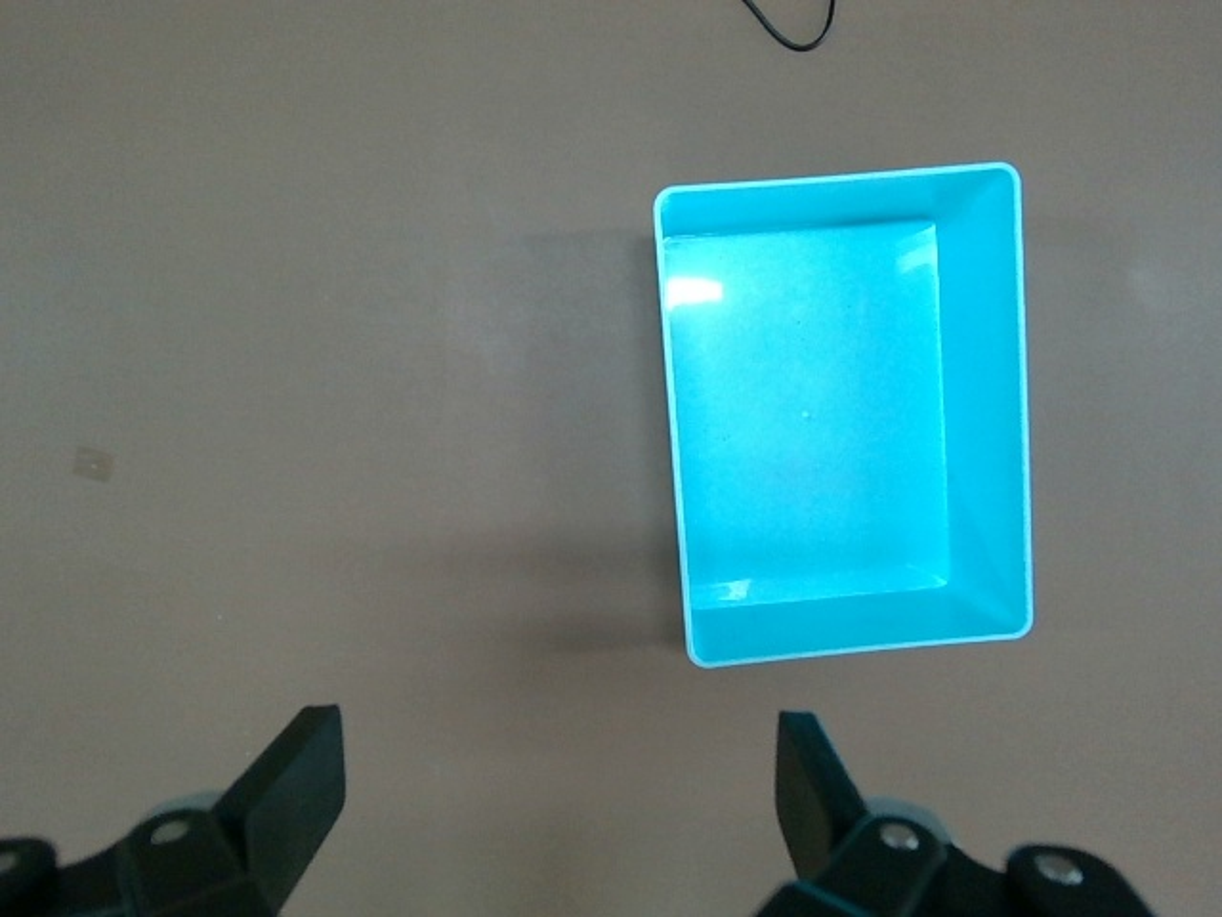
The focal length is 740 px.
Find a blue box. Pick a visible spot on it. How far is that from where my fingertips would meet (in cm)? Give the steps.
Where the fingertips would meet: at (566, 730), depth ~ 16.4 cm
Blue box: at (846, 339), depth ~ 58.7 cm
Ahead = object depth - fingertip depth = 58.7 - 16.4 = 42.3 cm
Right of the fingertips ~ 19.5 cm
Down from the fingertips ~ -15.7 cm
Total distance = sqrt(ahead**2 + right**2 + down**2) = sqrt(42.3**2 + 19.5**2 + (-15.7)**2) = 49.2 cm
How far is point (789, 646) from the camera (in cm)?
52.6
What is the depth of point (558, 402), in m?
0.585
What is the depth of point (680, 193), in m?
0.478
